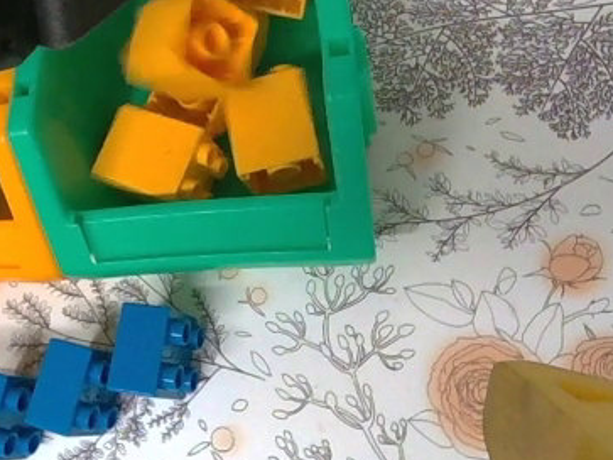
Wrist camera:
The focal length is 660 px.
Q: Give the lateral move that would center the gripper on the small blue plastic bricks located at x=92, y=379.
A: 51 mm to the left
Q: If the end effector travels 200 mm straight along where it's pointed, does it stop short of the small blue plastic bricks located at x=92, y=379?
A: no
